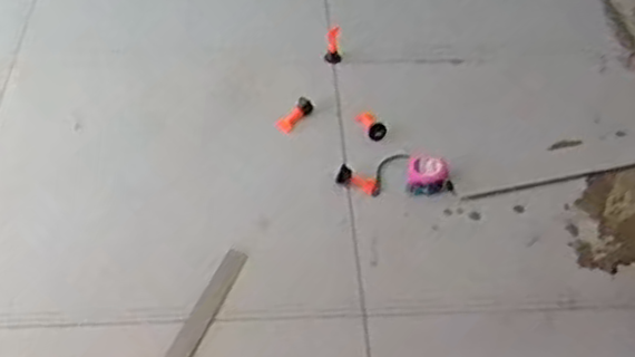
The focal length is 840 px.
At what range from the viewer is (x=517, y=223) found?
138.7 cm

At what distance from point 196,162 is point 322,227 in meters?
0.237

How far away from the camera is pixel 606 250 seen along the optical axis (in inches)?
55.18

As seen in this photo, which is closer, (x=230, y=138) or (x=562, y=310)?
(x=562, y=310)

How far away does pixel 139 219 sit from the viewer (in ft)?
4.508

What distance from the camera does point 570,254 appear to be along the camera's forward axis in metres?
1.380

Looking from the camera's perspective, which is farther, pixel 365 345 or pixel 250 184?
pixel 250 184

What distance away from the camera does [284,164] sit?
4.728 feet

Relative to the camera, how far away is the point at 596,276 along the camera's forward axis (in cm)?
125.5

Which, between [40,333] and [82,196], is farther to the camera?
[82,196]

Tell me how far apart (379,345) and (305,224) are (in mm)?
274

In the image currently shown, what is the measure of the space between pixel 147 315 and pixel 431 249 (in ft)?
1.523

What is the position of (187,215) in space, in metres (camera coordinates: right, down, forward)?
(-0.214, 0.062, 1.379)

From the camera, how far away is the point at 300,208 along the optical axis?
4.591 feet

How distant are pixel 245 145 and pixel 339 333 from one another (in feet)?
1.393

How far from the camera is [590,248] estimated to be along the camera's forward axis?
4.586 feet

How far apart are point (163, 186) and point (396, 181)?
39.2 centimetres

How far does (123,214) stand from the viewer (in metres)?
1.371

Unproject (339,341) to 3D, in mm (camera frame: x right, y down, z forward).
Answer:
(31, 230, 1177)

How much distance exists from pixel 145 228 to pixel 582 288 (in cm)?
69.3

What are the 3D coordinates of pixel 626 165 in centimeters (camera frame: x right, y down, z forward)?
(55.0, -2.3, 148.6)
